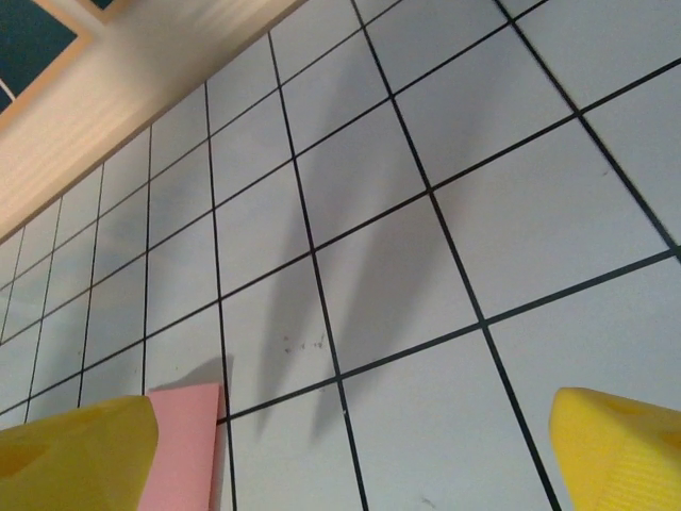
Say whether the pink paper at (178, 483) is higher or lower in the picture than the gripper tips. Lower.
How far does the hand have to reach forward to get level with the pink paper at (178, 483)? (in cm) 14.0cm.
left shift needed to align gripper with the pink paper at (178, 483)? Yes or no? Yes.
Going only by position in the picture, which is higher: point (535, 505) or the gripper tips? The gripper tips.
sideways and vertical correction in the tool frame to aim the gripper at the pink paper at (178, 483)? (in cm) Left by 12.6cm / down by 22.3cm.
